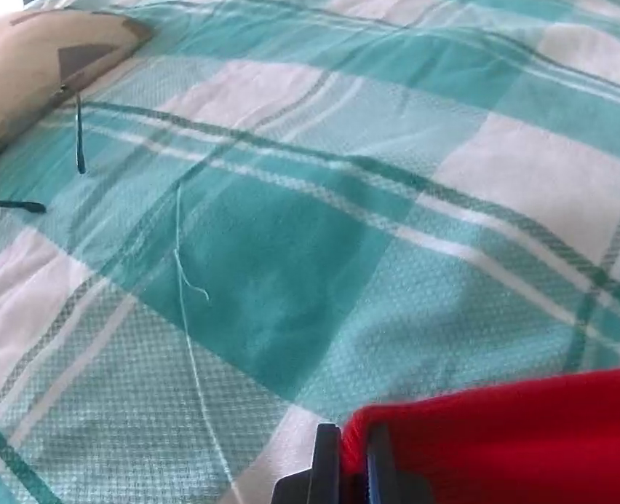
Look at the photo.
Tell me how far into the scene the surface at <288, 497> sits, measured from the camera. 81 millimetres
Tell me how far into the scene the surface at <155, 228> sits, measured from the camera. 187 millimetres
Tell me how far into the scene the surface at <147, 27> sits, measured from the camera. 380 millimetres
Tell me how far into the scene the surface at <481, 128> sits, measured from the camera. 203 millimetres
